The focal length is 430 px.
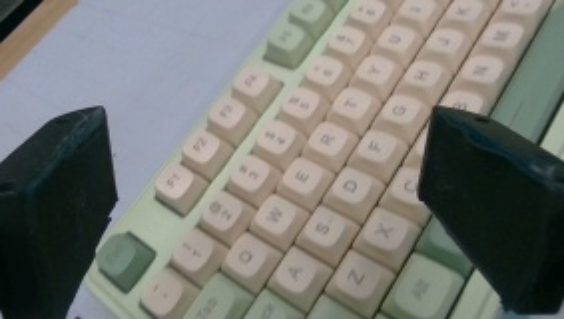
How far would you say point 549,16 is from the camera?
182 mm

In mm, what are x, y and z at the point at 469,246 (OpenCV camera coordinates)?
(39, 18, 93)

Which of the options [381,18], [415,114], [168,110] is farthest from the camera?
[168,110]

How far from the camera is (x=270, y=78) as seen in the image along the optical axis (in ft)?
0.640

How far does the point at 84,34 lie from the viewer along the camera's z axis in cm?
33.4

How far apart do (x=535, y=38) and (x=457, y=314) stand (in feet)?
0.371

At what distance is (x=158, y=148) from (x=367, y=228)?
14.0cm

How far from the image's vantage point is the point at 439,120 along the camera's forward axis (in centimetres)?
9.9

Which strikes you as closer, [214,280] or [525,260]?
[525,260]

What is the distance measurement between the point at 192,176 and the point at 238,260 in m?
0.042

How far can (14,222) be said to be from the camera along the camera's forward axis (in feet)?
0.219

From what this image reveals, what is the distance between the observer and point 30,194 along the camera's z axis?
0.067 metres

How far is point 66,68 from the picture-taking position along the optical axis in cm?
31.7

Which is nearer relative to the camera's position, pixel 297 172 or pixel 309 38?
pixel 297 172

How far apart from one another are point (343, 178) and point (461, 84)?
6.0cm

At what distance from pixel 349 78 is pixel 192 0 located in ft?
0.573

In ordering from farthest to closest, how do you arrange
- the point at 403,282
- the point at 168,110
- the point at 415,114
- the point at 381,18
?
the point at 168,110, the point at 381,18, the point at 415,114, the point at 403,282

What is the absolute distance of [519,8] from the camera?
0.184m

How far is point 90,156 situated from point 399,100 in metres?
0.125

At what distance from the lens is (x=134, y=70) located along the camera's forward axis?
0.952ft

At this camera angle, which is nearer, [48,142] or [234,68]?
[48,142]

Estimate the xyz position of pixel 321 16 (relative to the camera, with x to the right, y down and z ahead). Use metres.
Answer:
(0.018, -0.068, 0.207)

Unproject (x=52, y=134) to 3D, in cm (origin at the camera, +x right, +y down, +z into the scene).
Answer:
(-4.8, -0.5, 8.6)
